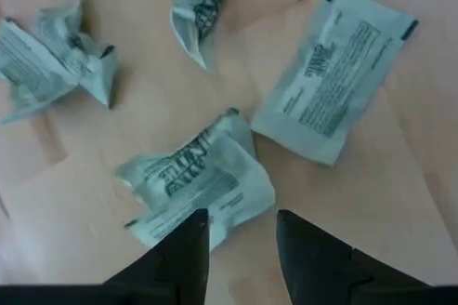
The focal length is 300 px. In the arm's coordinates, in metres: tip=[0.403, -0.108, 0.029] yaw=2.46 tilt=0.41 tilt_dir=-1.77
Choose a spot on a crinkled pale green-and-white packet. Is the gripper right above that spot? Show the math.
Crinkled pale green-and-white packet: pixel (198, 186)
Going straight down, the gripper lands at: (245, 221)
Gap right in the image ~ -0.019 m
Gap up in the image ~ 0.013 m
Image right, in the arm's axes = (cos(yaw), sin(yaw)) = (cos(2.46), sin(2.46)) = (-0.777, 0.630)
Image up, in the arm's axes = (-sin(yaw), cos(yaw)) = (-0.630, -0.777)
Move = gap right * image right + gap up * image up = -0.019 * (-0.777, 0.630) + 0.013 * (-0.630, -0.777) = (0.007, -0.022) m
Goal = tip + move = (0.403, -0.108) + (0.007, -0.022) = (0.410, -0.130) m
Distance to move = sqrt(0.007**2 + (-0.022)**2) = 0.023 m
Lined up (within 0.02 m)? 0.023 >= 0.02, so no
